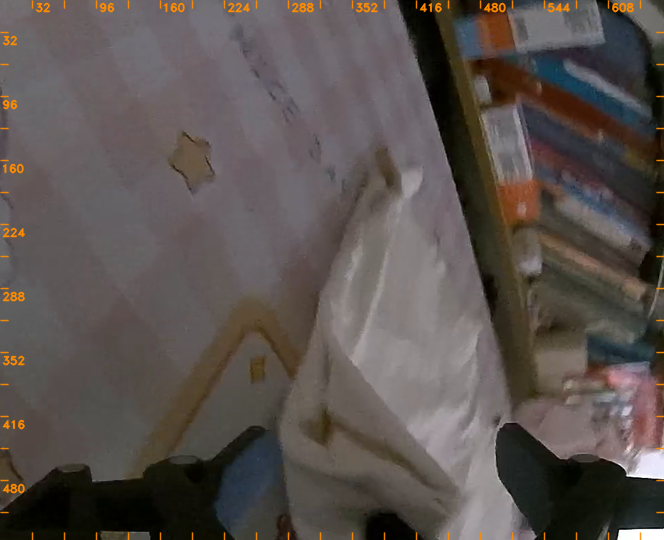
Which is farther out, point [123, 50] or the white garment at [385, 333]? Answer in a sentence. In this photo, of point [123, 50] and the white garment at [385, 333], the more distant one is the white garment at [385, 333].
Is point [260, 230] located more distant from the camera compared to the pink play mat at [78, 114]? yes
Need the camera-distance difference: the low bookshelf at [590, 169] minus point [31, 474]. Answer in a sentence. Subtracting the depth of point [31, 474] from that of the low bookshelf at [590, 169] gives 41.9 centimetres.
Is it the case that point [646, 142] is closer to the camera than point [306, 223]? no
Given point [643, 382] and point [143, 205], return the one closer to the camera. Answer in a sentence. In the depth comparison of point [643, 382] and point [143, 205], the closer one is point [143, 205].
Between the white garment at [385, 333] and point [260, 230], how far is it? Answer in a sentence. The vector from point [260, 230] to the white garment at [385, 333] has a length of 13.4 centimetres.
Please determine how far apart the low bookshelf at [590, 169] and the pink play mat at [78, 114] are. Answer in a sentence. A straight line from the low bookshelf at [590, 169] to the pink play mat at [78, 114] would be 55.4 centimetres long.
